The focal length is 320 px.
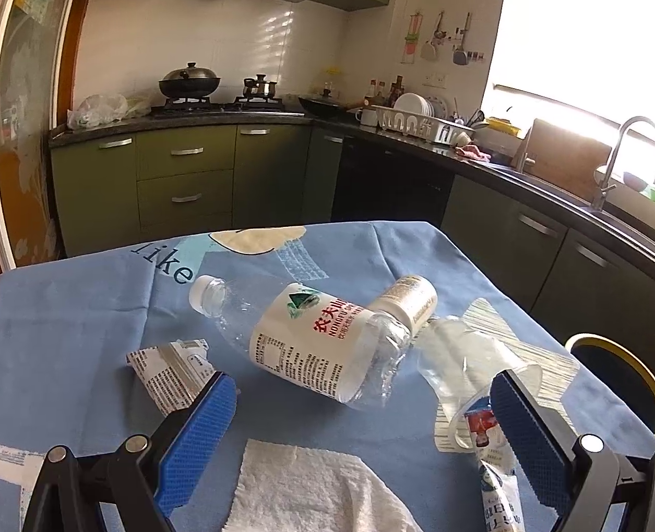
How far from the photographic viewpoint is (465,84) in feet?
4.408

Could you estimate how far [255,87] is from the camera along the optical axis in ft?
4.944

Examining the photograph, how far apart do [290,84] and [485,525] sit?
222.0 cm

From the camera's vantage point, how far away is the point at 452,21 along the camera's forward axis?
1.277 meters

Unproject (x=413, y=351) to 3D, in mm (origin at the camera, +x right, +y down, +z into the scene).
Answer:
(74, 74, 267)

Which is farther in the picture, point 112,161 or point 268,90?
point 268,90

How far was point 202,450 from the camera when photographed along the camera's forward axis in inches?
3.08

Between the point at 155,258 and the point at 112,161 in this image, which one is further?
the point at 112,161

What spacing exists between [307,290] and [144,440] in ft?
0.545

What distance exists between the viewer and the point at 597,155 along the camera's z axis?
0.890m

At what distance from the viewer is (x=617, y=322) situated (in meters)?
0.562

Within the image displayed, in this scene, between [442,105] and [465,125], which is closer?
[465,125]

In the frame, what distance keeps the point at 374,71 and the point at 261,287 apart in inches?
76.70

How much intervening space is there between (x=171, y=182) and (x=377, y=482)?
144.2 centimetres

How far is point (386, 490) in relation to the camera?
151mm

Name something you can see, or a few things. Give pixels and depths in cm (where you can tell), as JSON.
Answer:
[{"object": "small flattened carton", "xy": [497, 492], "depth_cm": 12.8}, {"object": "clear water bottle", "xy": [310, 346]}, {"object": "white paper towel", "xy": [326, 519], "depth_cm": 13.5}, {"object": "small white bottle", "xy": [411, 300], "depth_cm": 26.0}, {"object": "blue tablecloth", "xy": [59, 341]}, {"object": "crumpled wrapper", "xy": [170, 373], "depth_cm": 18.2}]

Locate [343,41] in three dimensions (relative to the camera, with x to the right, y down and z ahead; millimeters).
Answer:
(70, -1582, 1862)

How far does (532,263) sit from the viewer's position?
769 millimetres
